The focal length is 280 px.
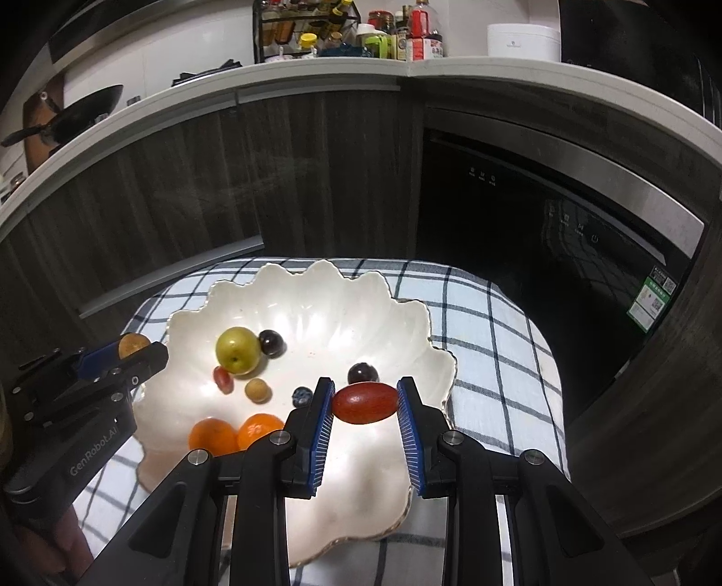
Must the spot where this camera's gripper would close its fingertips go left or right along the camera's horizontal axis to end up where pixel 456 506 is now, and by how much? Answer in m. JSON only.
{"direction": "right", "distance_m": 0.020}

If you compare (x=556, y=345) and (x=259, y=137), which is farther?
(x=259, y=137)

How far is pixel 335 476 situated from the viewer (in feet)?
0.64

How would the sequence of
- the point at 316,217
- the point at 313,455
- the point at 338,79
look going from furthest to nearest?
the point at 316,217 → the point at 338,79 → the point at 313,455

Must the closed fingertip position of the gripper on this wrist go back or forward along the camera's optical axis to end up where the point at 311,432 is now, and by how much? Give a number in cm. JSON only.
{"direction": "back", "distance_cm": 5.1}

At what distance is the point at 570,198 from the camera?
0.30 m

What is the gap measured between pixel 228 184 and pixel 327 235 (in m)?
0.28

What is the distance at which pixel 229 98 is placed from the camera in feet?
1.22

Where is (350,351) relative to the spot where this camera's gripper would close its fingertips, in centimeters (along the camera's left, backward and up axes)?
(1.7, -15.6, -0.6)

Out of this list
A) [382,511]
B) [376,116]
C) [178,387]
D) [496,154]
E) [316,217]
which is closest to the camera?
[382,511]

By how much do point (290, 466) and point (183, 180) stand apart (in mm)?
601

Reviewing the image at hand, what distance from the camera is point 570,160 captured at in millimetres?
269

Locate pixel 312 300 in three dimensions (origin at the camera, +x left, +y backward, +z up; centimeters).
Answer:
(5.9, -30.5, 1.1)

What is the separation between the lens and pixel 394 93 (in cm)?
49.4

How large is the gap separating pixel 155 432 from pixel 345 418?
0.647ft

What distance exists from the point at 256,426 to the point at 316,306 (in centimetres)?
15.0

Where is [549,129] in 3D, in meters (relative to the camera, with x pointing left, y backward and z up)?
(-0.270, -0.277, 0.267)

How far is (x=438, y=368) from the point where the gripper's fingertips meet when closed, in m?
0.10

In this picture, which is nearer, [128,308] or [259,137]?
[259,137]

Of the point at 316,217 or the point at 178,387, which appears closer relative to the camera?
the point at 178,387

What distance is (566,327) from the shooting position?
38.4cm

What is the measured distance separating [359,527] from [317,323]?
0.701 feet

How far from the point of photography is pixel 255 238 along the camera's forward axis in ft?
1.98

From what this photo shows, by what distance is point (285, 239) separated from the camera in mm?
639

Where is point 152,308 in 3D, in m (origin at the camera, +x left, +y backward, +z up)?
(0.340, -0.350, 0.003)

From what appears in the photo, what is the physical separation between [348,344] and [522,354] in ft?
0.65

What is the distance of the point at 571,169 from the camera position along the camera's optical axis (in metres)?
0.28
